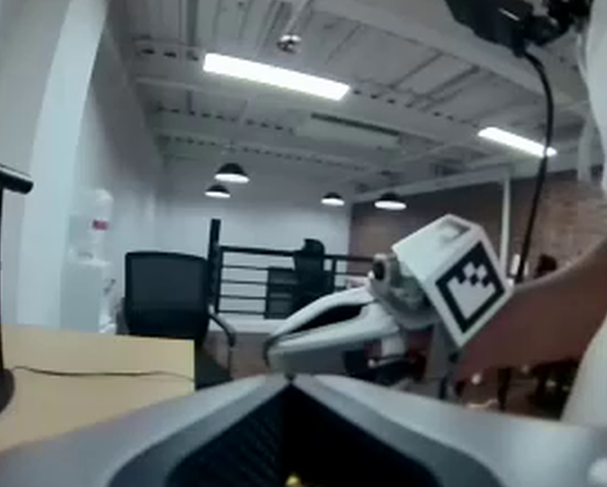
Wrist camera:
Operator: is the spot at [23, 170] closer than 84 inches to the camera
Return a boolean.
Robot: True
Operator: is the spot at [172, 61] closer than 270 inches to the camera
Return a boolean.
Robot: True
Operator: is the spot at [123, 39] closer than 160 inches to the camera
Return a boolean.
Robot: True
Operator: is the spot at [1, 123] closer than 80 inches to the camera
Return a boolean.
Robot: True
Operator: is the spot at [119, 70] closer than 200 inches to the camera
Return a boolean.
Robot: True
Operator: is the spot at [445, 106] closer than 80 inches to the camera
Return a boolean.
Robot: False
